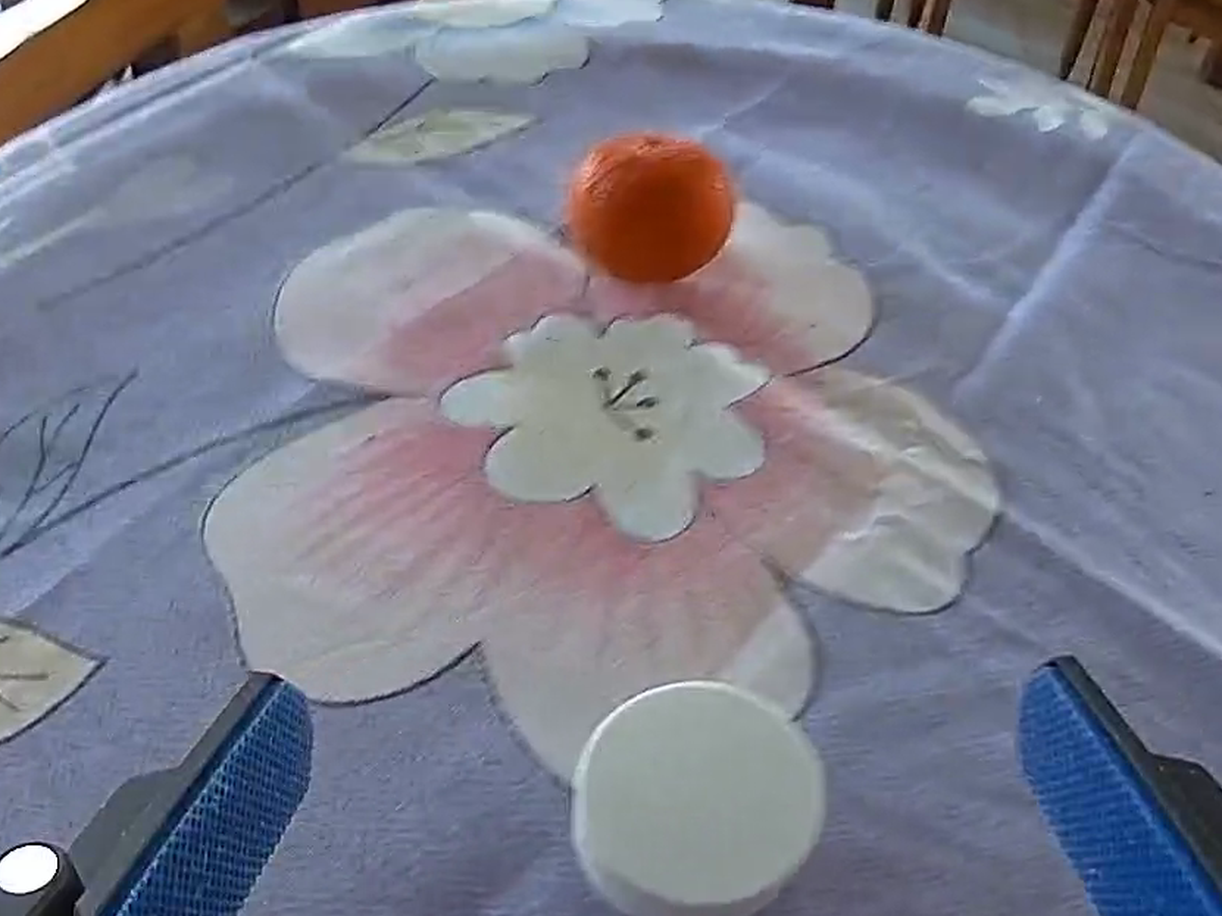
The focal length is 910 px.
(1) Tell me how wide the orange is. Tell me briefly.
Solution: Somewhere near 3.7 centimeters.
